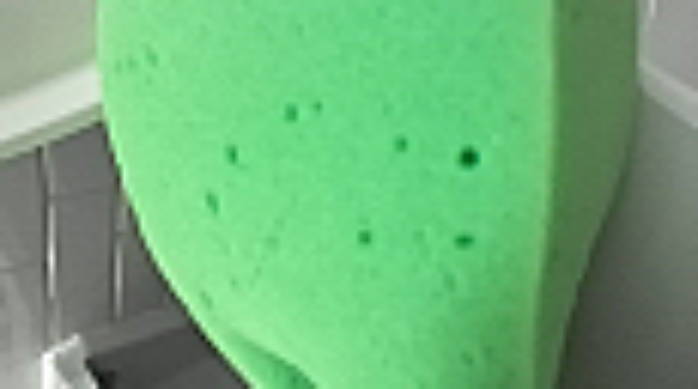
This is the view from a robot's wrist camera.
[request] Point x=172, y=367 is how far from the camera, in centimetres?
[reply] 81.6 cm
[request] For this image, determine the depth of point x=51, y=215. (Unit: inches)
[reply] 22.0 in
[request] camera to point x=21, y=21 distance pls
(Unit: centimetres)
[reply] 16.9 cm
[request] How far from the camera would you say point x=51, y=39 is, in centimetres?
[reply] 17.6 cm
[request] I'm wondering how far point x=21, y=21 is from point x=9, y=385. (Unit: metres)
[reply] 0.650 m
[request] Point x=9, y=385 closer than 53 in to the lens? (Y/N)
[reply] Y
